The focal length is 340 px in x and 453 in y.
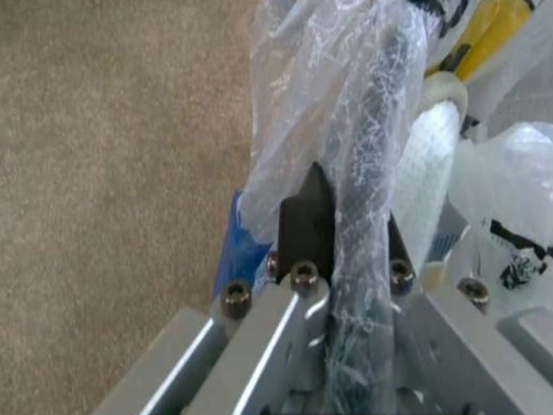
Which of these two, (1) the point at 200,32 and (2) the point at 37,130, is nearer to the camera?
(2) the point at 37,130

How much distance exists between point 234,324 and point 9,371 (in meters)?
0.336

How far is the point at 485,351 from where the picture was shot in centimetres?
7.1

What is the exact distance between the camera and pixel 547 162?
0.150 m

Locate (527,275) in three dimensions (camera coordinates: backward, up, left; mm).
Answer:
(-150, -23, -114)

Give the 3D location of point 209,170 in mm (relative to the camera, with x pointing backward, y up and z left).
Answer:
(-425, 34, 81)

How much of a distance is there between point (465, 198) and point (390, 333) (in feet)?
0.321

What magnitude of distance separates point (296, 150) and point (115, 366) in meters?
0.289

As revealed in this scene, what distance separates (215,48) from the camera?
489 mm

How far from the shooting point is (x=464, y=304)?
82mm

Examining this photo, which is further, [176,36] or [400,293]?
[176,36]

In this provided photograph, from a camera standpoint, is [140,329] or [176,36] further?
[176,36]

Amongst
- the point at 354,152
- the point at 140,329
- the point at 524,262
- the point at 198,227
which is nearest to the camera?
the point at 354,152

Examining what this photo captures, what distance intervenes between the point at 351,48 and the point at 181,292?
304 millimetres

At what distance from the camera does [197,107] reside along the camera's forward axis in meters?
0.452

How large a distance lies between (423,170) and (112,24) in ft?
1.541

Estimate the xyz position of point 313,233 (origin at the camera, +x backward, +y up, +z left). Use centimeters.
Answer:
(-11.0, -0.6, -1.2)

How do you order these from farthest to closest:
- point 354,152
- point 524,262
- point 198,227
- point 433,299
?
point 198,227, point 524,262, point 354,152, point 433,299

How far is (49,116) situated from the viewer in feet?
1.361

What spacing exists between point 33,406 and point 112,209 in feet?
0.498

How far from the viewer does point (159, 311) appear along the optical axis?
363 millimetres

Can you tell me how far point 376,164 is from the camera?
0.333 feet

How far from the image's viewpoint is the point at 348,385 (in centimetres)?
9.2
